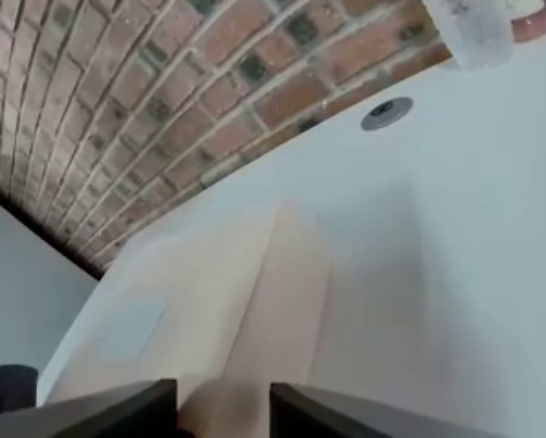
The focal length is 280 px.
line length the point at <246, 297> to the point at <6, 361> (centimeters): 104.7
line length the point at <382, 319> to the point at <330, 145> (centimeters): 22.5
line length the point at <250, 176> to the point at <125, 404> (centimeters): 37.6
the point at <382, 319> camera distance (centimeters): 14.3
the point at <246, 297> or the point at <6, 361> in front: point at <246, 297>
